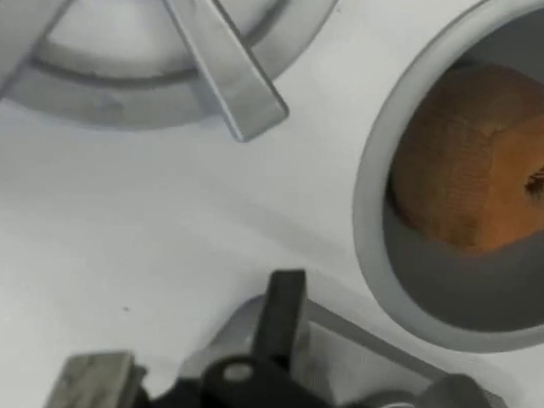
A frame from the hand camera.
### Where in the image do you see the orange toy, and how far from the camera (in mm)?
[487, 155], 292 millimetres

